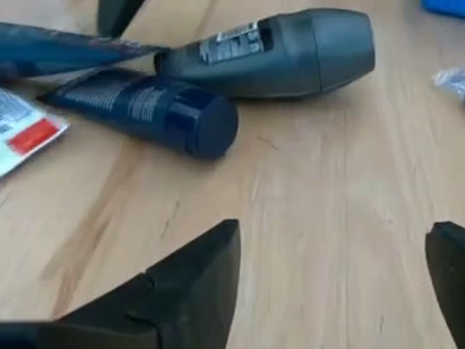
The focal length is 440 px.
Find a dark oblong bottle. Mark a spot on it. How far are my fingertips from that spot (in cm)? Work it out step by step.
Where the fingertips would meet: pixel (332, 239), depth ≈ 10.9 cm
Dark oblong bottle: pixel (277, 52), depth ≈ 20.6 cm
Forward = object depth - fingertip depth = 20.6 - 10.9 = 9.7 cm
Right of the fingertips ≈ -1.7 cm
Down from the fingertips ≈ -7.2 cm
Straight-line distance = sqrt(forward^2 + right^2 + down^2) = sqrt(9.7^2 + (-1.7)^2 + (-7.2)^2) = 12.2 cm
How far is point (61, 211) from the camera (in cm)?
16.4
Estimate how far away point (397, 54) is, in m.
0.278
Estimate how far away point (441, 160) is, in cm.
20.7
